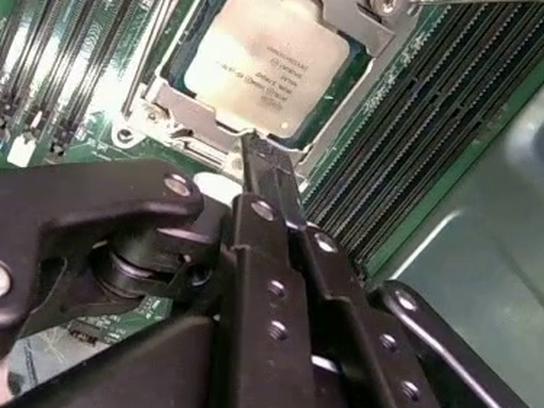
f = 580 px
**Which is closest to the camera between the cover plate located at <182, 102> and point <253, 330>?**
point <253, 330>

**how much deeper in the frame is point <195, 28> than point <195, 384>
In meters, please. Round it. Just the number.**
0.10

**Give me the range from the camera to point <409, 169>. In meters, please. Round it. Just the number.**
0.22

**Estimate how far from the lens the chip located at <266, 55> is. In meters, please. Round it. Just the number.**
0.18

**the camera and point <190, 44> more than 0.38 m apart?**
no

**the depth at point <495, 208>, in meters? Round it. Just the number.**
0.21

